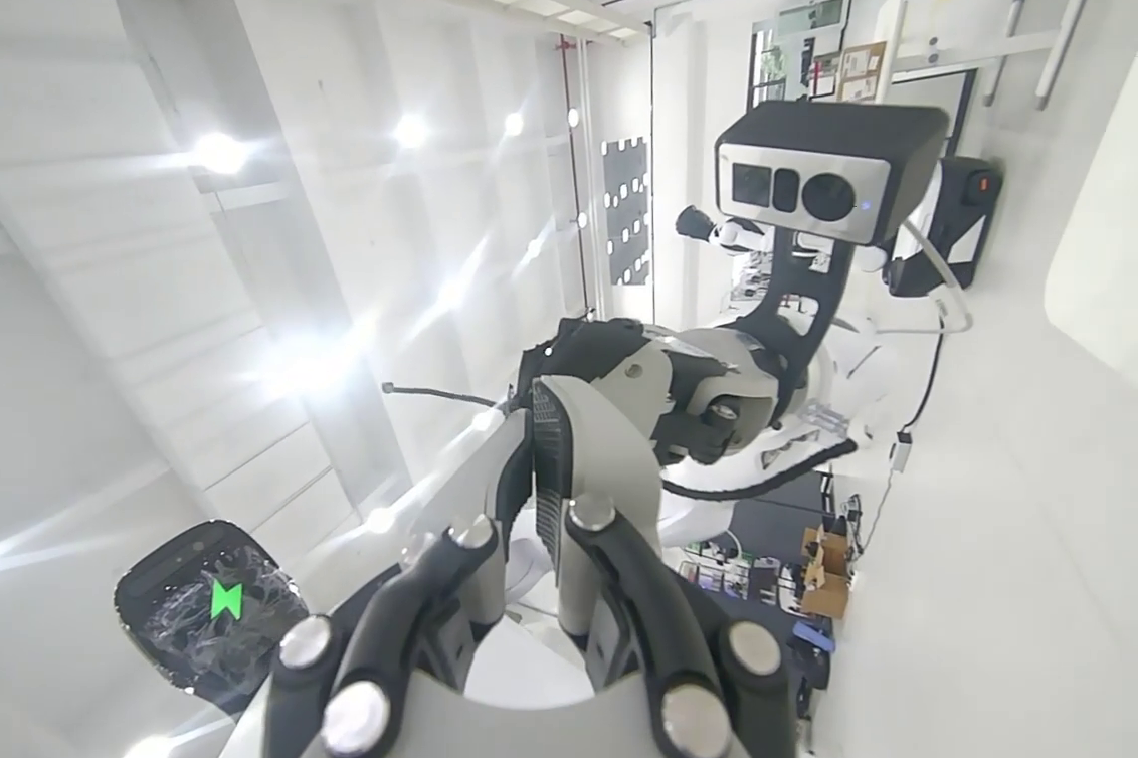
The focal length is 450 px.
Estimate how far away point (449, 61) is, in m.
5.361
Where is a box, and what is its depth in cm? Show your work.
Location: (827, 582)
Endpoints: (824, 615), (827, 534)
Size in pixels = √((827 - 824)² + (615 - 534)²) = 81 px
Actual size ≈ 76.1 cm
Depth = focal length · actual size / size in pixels = 450 · 76.1 / 81 = 422.8 cm
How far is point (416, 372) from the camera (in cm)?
540.8
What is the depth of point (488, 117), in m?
5.843
